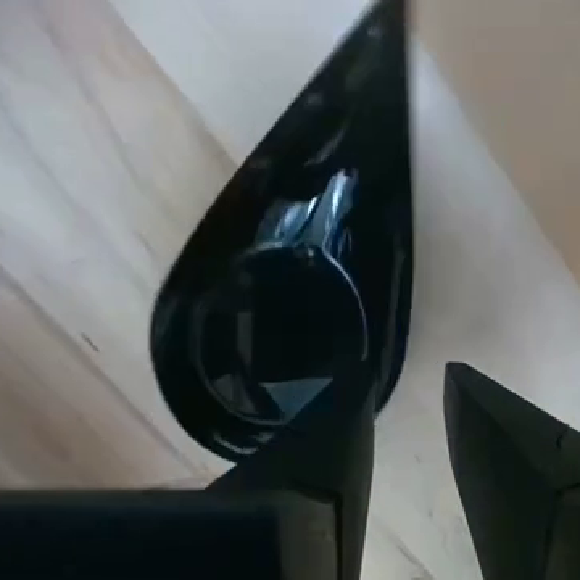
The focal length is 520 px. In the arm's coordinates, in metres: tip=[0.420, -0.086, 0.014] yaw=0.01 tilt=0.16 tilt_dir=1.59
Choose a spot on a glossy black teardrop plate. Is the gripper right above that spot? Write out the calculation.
Glossy black teardrop plate: pixel (287, 323)
Going straight down, the gripper lands at: (405, 364)
Offset right in the image ≈ -0.027 m
Offset up in the image ≈ 0.010 m
Image right, in the arm's axes = (cos(yaw), sin(yaw)) = (cos(0.01), sin(0.01)) = (1.000, 0.010)
Image up, in the arm's axes = (-sin(yaw), cos(yaw)) = (-0.010, 1.000)
Move = offset right × image right + offset up × image up = -0.027 × (1.000, 0.010) + 0.010 × (-0.010, 1.000) = (-0.027, 0.010) m
Target = tip + move = (0.420, -0.086) + (-0.027, 0.010) = (0.393, -0.076) m
Length of the move = √((-0.027)² + 0.010²) = 0.029 m
Lined up (within 0.02 m)? 0.029 ≥ 0.02, so no
